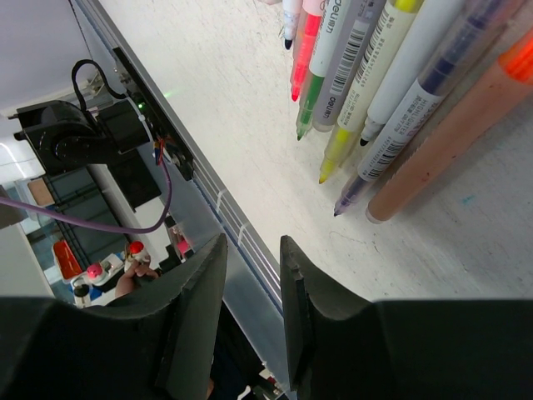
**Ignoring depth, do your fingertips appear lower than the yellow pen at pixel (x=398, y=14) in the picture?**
yes

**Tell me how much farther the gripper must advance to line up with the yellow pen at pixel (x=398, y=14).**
0.015 meters

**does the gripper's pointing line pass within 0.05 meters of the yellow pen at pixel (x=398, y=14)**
no

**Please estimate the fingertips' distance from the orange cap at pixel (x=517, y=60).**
0.111 meters

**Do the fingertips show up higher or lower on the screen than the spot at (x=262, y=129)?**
lower

